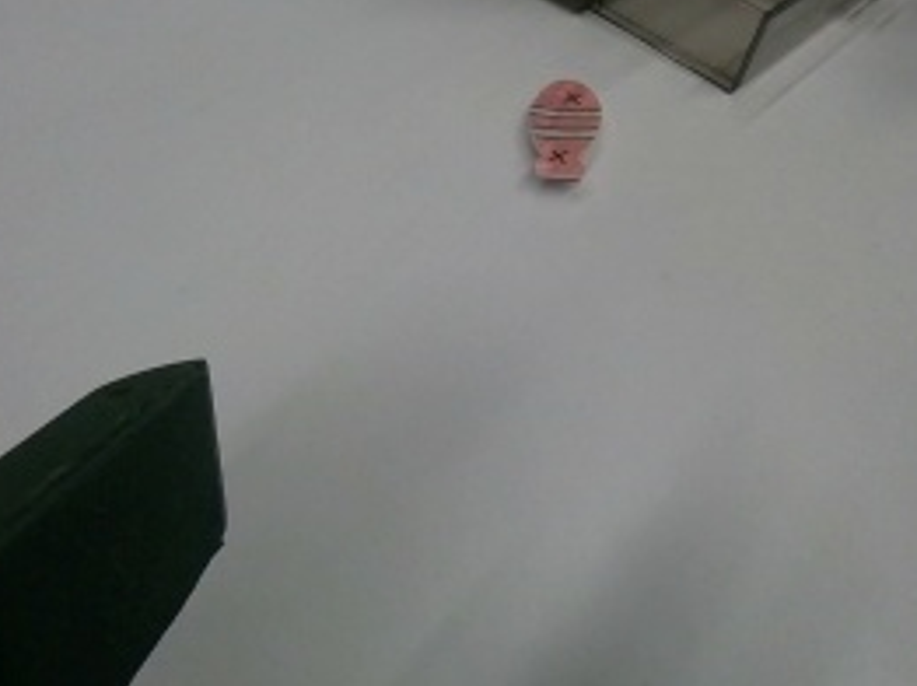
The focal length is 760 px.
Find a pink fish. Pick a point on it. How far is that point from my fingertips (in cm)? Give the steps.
Where the fingertips would meet: pixel (586, 386), depth ≈ 11.4 cm
Pink fish: pixel (565, 117), depth ≈ 24.3 cm
Ahead = object depth - fingertip depth = 24.3 - 11.4 = 12.9 cm
Right of the fingertips ≈ 0.4 cm
Down from the fingertips ≈ -7.7 cm
Total distance = √(ahead² + right² + down²) = √(12.9² + 0.4² + (-7.7)²) = 15.0 cm
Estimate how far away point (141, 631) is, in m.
0.073
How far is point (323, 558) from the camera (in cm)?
15.0
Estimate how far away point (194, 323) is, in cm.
18.1
